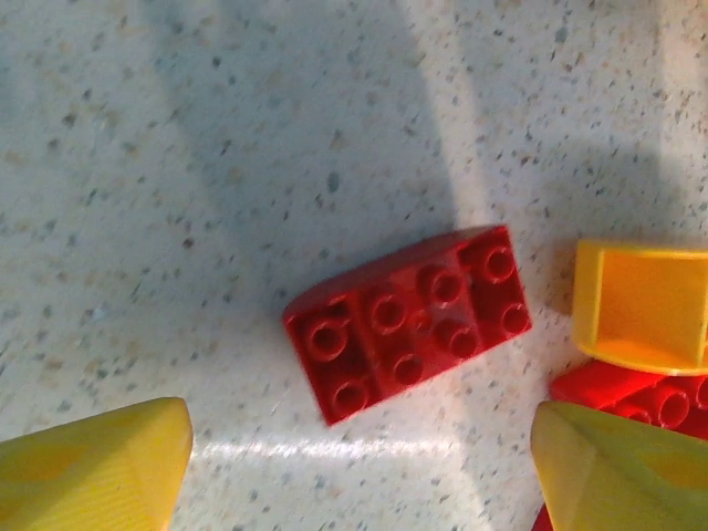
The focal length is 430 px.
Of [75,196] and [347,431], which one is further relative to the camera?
[347,431]

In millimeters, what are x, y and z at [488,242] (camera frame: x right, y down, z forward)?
(35, -6, 113)

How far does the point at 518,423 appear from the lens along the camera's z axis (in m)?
0.148

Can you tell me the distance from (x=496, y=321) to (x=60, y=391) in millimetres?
114

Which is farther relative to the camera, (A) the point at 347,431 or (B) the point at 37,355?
(A) the point at 347,431

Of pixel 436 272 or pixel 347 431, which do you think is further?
pixel 347 431

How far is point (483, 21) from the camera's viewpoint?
0.406ft

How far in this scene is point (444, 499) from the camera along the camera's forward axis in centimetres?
14.4

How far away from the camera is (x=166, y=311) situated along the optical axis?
111mm

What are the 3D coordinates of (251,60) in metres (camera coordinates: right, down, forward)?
(-0.026, -0.052, 0.108)

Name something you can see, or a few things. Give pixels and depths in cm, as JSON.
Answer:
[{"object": "red brick", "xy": [407, 323], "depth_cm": 11.0}, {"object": "yellow brick", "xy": [642, 304], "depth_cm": 12.1}]

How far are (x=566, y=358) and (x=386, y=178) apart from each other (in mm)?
91

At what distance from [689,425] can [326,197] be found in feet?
0.464

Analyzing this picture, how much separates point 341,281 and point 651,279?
8.6cm

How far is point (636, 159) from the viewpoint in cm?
14.6

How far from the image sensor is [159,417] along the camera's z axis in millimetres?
80

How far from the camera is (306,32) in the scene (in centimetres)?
11.1

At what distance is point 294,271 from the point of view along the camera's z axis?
11.9 cm
